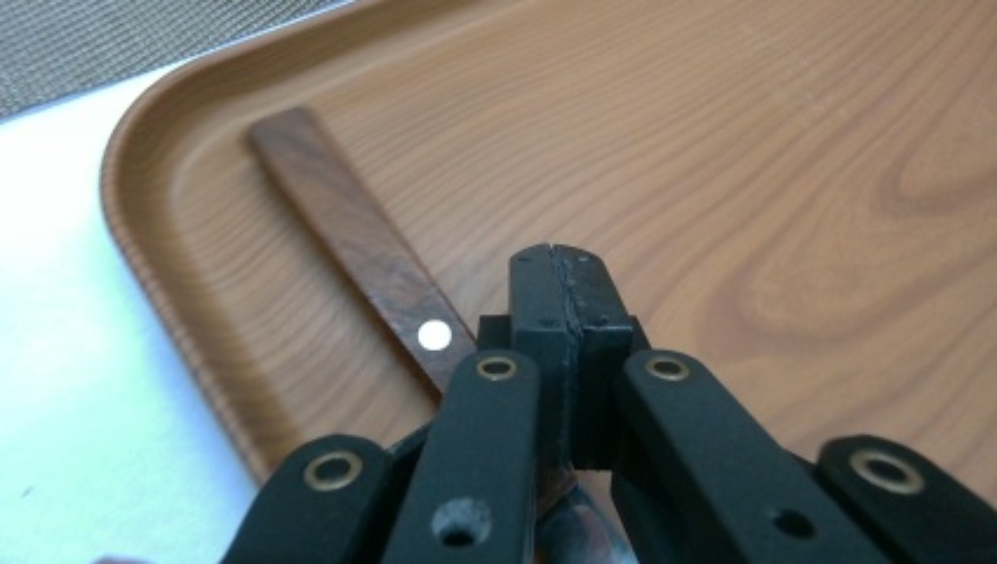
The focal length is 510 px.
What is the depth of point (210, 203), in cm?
11.3
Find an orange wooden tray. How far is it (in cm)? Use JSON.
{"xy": [732, 153], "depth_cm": 14.4}
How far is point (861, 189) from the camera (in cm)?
14.7
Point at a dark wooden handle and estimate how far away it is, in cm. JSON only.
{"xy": [356, 224], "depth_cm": 11.2}
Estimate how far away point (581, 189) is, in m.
0.131
